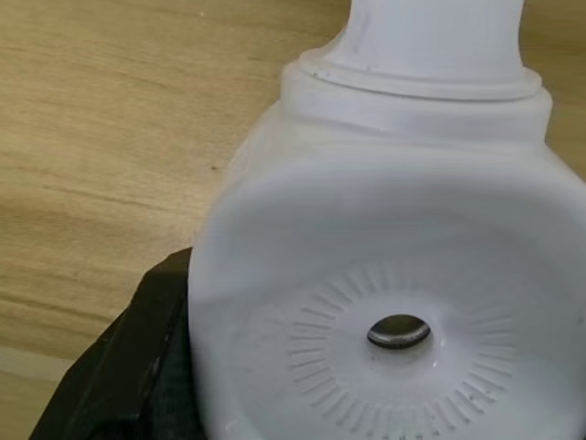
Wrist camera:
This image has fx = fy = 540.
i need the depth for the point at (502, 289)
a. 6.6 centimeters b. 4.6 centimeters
a
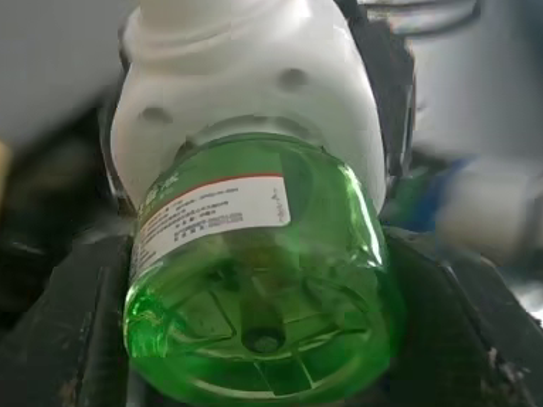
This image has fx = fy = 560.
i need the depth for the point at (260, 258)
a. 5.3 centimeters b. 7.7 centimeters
b
